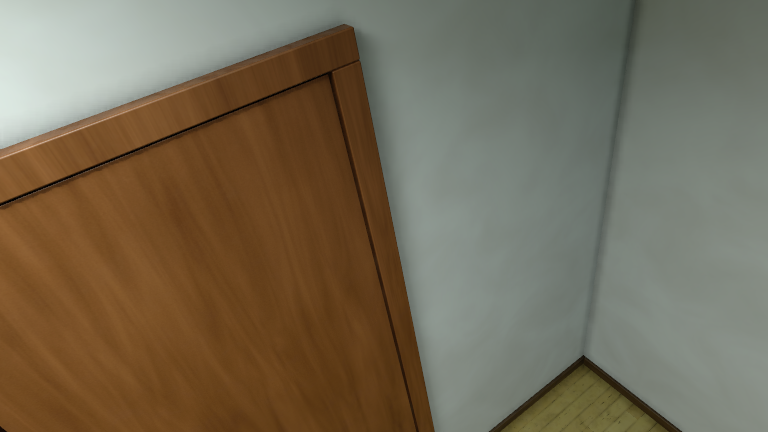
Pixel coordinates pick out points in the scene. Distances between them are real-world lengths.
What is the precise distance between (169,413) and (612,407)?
2.128 m

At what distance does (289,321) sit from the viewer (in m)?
1.246

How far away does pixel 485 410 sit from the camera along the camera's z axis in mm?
2231

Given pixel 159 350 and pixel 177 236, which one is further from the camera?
pixel 159 350

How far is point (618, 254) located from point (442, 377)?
911mm

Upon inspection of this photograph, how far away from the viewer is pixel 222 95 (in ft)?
2.896

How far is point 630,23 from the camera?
59.81 inches

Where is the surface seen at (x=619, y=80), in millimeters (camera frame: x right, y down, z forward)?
(796, -458, 1627)

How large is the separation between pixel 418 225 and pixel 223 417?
739 millimetres

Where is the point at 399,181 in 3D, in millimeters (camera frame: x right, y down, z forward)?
(41, -92, 1279)

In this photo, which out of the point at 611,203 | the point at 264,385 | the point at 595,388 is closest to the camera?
the point at 264,385

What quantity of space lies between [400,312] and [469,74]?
0.720 m

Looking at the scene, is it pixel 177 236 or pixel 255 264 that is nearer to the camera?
pixel 177 236

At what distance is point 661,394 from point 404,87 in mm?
1982

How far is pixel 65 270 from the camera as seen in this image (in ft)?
2.885

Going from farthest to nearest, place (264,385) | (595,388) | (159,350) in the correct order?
(595,388)
(264,385)
(159,350)

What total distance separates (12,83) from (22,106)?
3.7 centimetres

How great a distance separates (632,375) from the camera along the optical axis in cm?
233.1

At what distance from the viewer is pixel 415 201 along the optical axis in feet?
4.418

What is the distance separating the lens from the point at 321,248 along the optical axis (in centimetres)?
119.4

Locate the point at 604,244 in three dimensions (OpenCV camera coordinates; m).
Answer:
(0.953, 0.123, 2.081)

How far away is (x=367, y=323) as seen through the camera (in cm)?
142.5

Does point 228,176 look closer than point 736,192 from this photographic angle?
Yes
